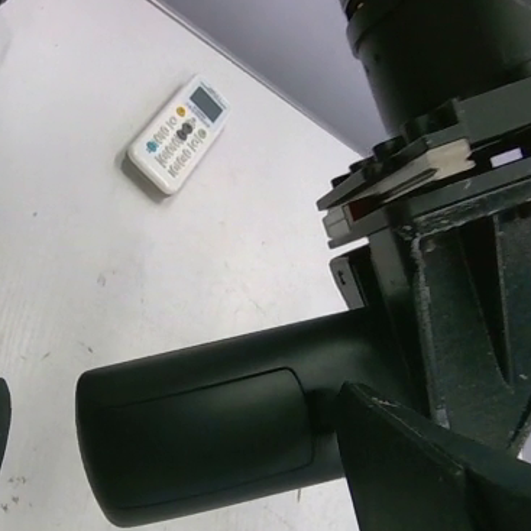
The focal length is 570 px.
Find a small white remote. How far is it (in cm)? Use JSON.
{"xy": [167, 152], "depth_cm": 44.7}
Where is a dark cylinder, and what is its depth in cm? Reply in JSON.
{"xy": [434, 41], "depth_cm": 14.3}
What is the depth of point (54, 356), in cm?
37.0
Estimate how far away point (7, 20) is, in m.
0.423
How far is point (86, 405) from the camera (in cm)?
15.8
